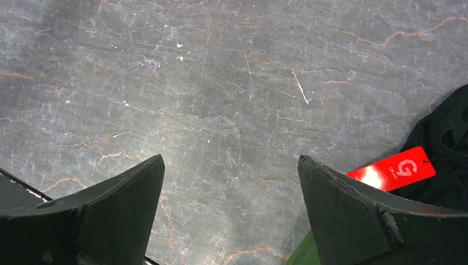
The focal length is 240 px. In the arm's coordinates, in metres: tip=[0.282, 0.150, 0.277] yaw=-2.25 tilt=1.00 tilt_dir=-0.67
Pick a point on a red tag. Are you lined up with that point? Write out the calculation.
Red tag: at (393, 168)
Going straight down, the gripper lands at: (235, 160)
Error right in the image: about 0.259 m
Error up in the image: about -0.016 m
Image right, in the arm's axes = (cos(yaw), sin(yaw)) = (cos(-2.25), sin(-2.25)) = (-0.628, -0.778)
Image up, in the arm's axes = (-sin(yaw), cos(yaw)) = (0.778, -0.628)
Move = error right * image right + error up * image up = 0.259 * (-0.628, -0.778) + (-0.016) * (0.778, -0.628) = (-0.175, -0.191) m
Goal = tip + move = (0.282, 0.150) + (-0.175, -0.191) = (0.107, -0.041) m
Length of the move = sqrt((-0.175)^2 + (-0.191)^2) = 0.259 m
Lined up (within 0.02 m)? 0.259 >= 0.02, so no
